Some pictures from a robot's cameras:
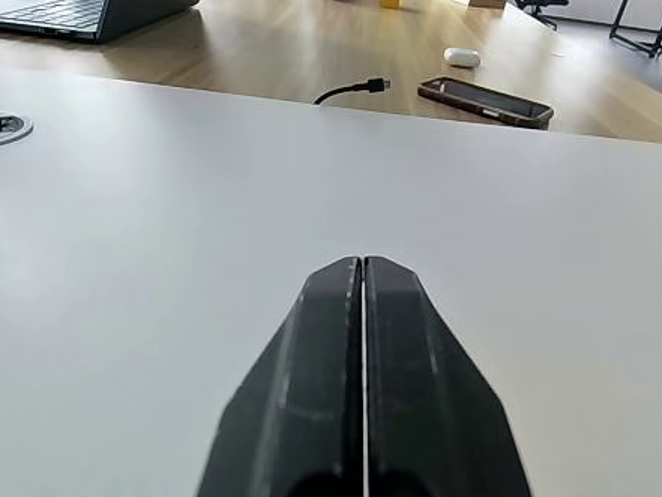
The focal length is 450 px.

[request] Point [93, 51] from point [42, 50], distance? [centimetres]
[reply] 5.1
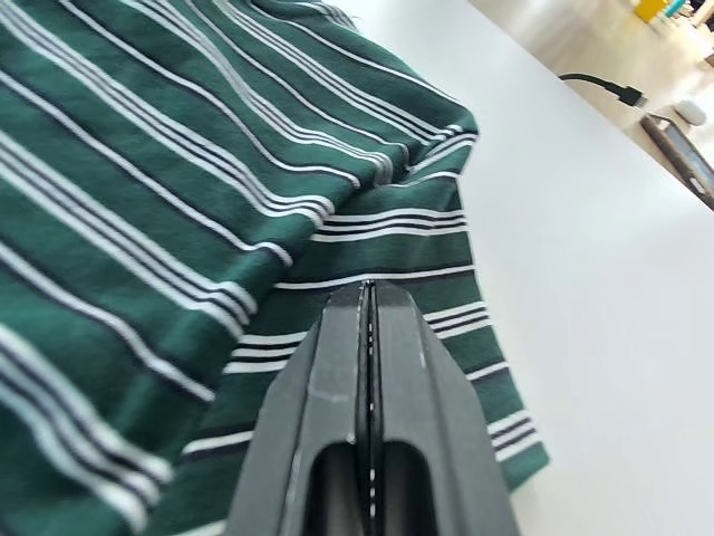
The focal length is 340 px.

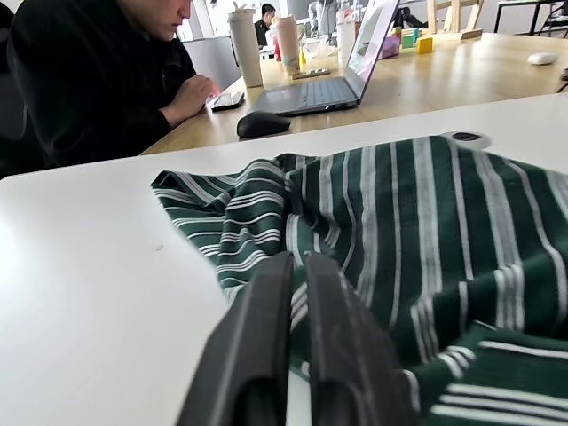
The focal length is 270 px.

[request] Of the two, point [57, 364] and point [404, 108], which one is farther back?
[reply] point [404, 108]
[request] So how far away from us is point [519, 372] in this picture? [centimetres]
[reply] 9.5
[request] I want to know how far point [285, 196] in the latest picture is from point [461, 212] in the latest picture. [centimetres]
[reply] 12.5
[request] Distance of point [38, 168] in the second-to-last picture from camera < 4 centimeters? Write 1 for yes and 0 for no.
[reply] 0
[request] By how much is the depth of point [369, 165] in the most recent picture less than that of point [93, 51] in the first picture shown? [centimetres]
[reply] 32.2
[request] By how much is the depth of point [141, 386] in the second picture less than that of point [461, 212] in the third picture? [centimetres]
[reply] 8.4
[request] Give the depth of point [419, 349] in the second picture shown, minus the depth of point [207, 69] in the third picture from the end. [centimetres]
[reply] -46.1
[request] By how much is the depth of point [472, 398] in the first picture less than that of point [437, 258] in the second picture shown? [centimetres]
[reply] 5.0
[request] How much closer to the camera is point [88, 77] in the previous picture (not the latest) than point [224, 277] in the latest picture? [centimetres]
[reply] 8.0
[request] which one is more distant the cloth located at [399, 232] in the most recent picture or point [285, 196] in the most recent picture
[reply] point [285, 196] in the most recent picture
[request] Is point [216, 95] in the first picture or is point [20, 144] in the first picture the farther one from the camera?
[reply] point [216, 95] in the first picture
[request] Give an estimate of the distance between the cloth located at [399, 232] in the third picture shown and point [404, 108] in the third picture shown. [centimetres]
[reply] 41.4
